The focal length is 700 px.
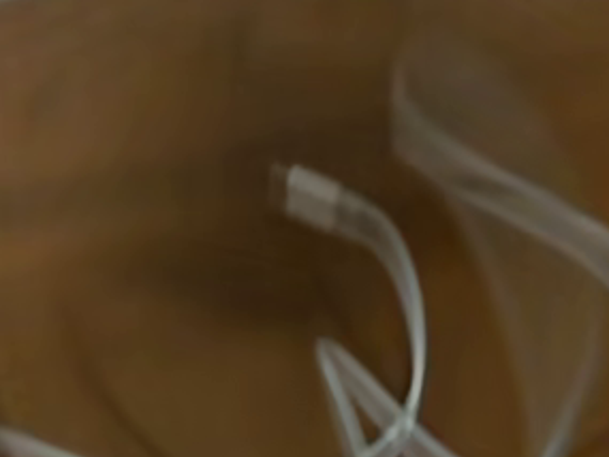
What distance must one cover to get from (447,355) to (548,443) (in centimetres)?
3.9

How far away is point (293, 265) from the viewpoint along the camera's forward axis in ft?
0.753

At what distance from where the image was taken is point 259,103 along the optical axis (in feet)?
0.816

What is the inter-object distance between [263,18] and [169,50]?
0.123 ft

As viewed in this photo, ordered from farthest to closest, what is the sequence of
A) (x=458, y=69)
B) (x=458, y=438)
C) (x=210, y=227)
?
(x=458, y=69), (x=210, y=227), (x=458, y=438)

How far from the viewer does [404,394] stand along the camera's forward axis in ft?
0.713

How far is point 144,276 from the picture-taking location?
228 millimetres

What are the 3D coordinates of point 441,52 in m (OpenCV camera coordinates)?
(0.051, -0.066, 0.256)

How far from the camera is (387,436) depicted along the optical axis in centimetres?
21.3

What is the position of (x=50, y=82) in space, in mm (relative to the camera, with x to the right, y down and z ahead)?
(-93, -54, 251)

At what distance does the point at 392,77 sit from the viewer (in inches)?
9.94

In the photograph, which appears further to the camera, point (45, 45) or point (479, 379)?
point (45, 45)

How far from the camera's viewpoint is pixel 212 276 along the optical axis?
22.8 cm

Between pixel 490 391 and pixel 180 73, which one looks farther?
pixel 180 73

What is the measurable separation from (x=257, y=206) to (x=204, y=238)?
0.069ft

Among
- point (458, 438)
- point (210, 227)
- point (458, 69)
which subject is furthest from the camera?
point (458, 69)

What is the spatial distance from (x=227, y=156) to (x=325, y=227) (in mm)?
43

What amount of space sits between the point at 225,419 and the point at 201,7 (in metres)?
0.151

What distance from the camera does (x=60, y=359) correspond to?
219 millimetres

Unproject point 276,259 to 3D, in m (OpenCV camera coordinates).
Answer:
(-0.009, 0.010, 0.230)

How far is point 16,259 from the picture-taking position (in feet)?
0.753

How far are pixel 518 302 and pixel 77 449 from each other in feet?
0.477

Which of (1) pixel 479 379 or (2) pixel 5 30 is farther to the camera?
(2) pixel 5 30
